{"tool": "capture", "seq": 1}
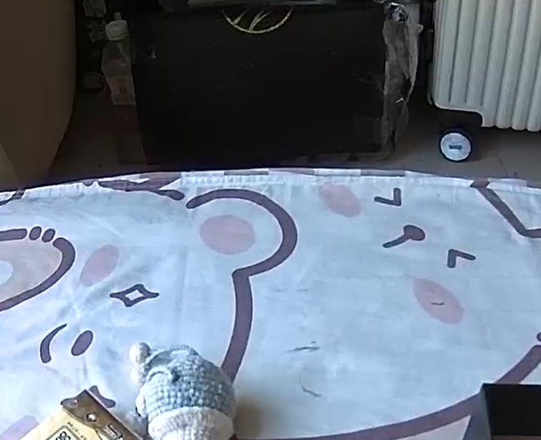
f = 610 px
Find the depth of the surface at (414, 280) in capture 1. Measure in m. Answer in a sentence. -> The depth at the surface at (414, 280) in capture 1 is 0.446 m.
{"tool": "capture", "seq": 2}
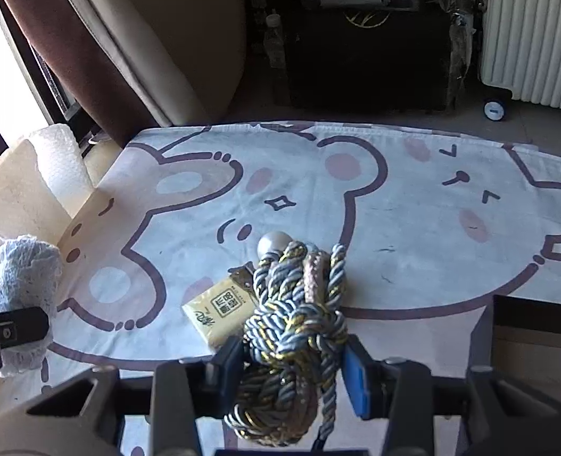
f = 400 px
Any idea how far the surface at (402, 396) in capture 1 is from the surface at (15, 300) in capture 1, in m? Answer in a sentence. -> As the crow flies, the surface at (402, 396) in capture 1 to the surface at (15, 300) in capture 1 is 0.305 m.
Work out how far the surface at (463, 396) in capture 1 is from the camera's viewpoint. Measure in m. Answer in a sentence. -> Seen from the camera, the surface at (463, 396) in capture 1 lies at a depth of 0.355 m.
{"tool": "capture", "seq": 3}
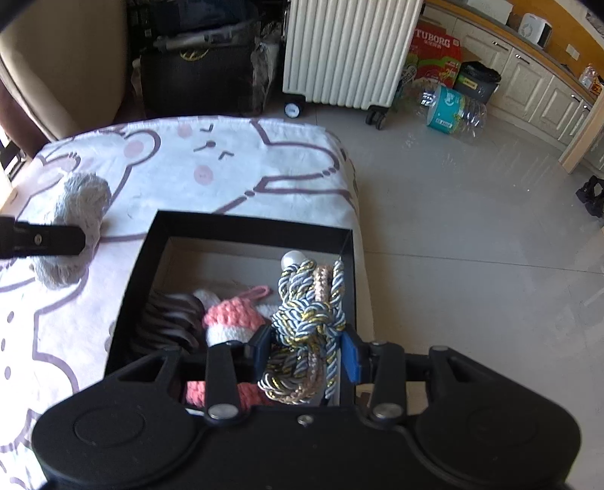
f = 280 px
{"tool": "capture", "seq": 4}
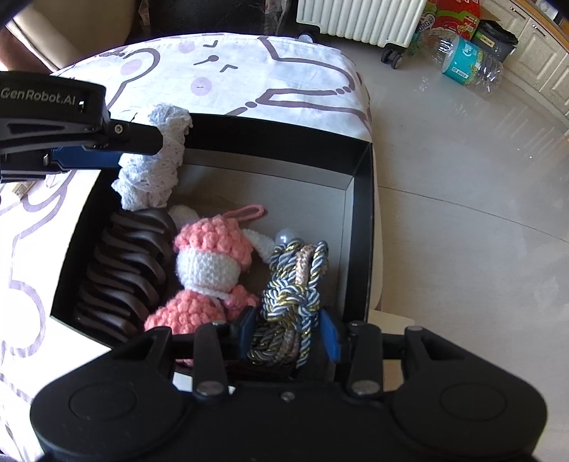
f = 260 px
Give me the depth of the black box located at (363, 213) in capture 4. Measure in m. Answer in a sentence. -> The distance between the camera and the black box located at (363, 213) in capture 4 comes out to 0.181 m.
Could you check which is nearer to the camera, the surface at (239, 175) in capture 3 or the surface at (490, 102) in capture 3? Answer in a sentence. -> For the surface at (239, 175) in capture 3 versus the surface at (490, 102) in capture 3, closer to the camera is the surface at (239, 175) in capture 3.
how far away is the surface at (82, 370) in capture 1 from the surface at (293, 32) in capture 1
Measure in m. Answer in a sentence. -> The surface at (82, 370) in capture 1 lies at a distance from the surface at (293, 32) in capture 1 of about 0.550 m.
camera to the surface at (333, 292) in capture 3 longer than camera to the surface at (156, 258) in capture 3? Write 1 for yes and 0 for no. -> 0
